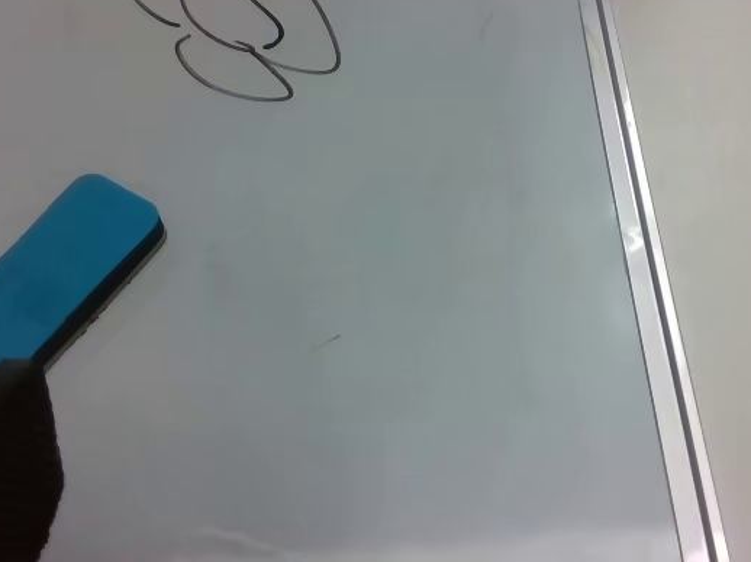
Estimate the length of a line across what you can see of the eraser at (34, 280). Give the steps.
Physical size: about 5.3 cm
Opposite edges: (6, 251), (84, 331)
Size in pixels = sqrt((84 - 6)^2 + (331 - 251)^2) = 112 px
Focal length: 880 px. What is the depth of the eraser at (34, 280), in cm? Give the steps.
Distance from the camera = focal length * physical size / size in pixels = 880 * 5.3 / 112 = 41.6 cm
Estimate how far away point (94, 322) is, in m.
0.413
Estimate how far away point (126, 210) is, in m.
0.431
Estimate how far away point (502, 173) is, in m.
0.476
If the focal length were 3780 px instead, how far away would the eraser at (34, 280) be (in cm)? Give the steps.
Distance from the camera = focal length * physical size / size in pixels = 3780 * 5.3 / 112 = 178.9 cm
